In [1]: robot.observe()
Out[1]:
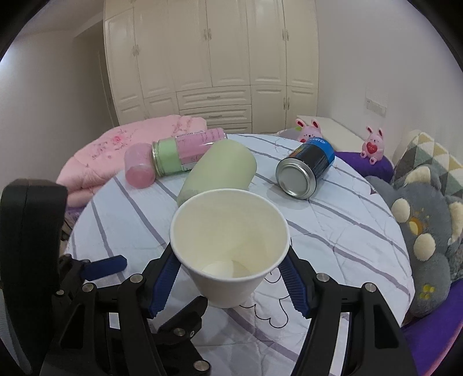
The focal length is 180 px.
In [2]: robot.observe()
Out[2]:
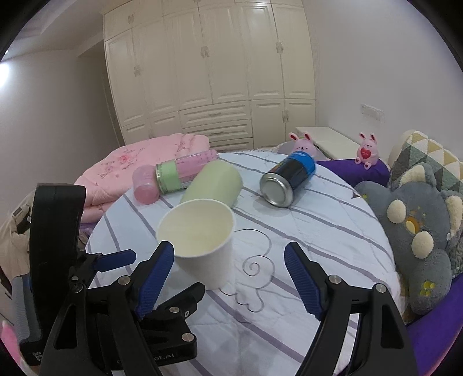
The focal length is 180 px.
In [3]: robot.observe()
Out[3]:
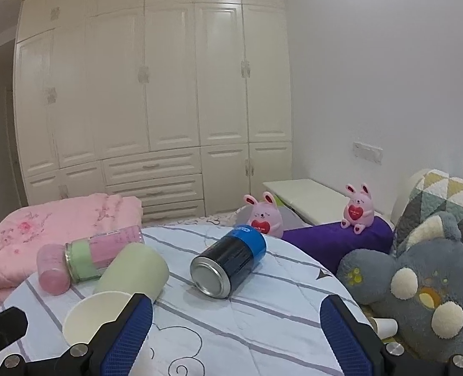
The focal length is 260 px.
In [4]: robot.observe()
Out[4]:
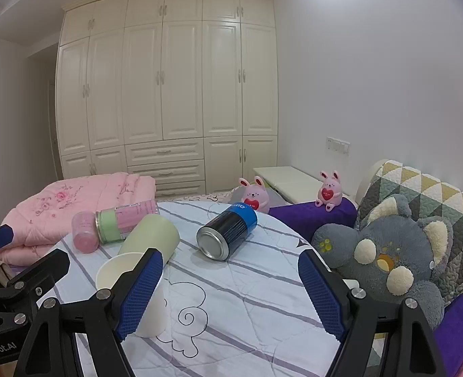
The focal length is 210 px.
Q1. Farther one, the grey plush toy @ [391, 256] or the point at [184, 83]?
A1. point at [184, 83]

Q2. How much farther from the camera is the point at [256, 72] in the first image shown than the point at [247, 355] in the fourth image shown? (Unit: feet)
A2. 4.3

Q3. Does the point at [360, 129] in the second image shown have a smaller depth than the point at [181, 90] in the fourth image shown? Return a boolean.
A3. true

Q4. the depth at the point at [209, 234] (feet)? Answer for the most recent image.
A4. 1.0

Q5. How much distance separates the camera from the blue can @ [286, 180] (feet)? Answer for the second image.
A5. 0.8

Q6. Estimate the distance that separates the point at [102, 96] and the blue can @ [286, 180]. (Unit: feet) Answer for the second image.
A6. 11.7

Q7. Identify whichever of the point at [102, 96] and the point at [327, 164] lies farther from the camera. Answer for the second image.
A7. point at [102, 96]

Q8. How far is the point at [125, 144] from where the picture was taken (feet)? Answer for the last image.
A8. 5.8

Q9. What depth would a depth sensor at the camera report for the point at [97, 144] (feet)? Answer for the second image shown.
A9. 7.6

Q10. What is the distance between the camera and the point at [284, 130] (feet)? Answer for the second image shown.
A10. 6.2

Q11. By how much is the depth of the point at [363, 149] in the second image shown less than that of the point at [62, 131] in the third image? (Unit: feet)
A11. 3.5

